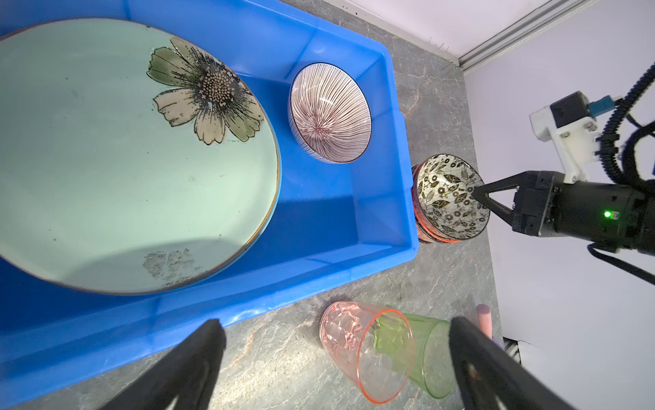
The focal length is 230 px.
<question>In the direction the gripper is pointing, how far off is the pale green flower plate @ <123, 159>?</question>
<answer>0.117 m</answer>
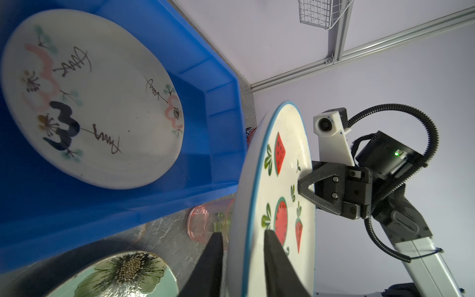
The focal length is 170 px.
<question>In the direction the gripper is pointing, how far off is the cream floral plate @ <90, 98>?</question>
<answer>0.133 m</answer>
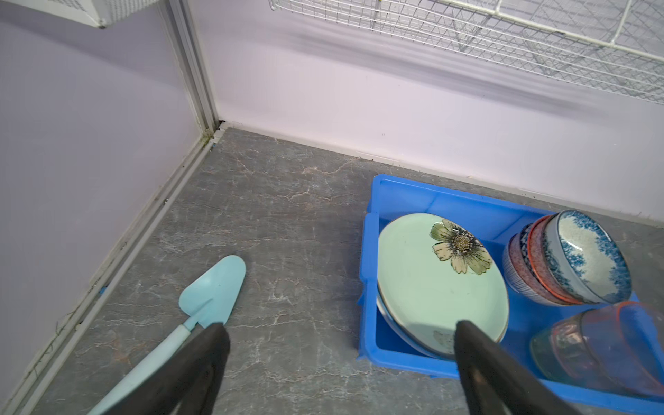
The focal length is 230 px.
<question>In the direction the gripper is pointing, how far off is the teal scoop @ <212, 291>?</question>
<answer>0.179 m</answer>
